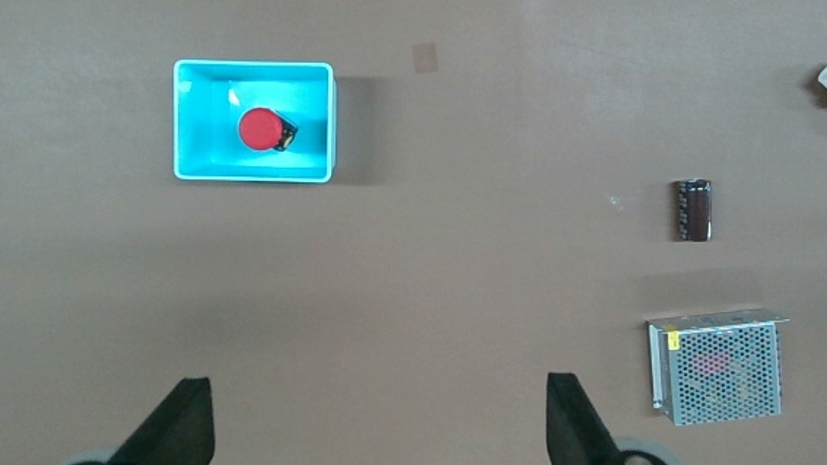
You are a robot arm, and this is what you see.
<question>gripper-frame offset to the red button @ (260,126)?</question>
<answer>Left by 131 millimeters / up by 76 millimeters / forward by 346 millimeters</answer>
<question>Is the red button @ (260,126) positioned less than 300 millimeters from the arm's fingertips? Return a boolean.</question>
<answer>False</answer>
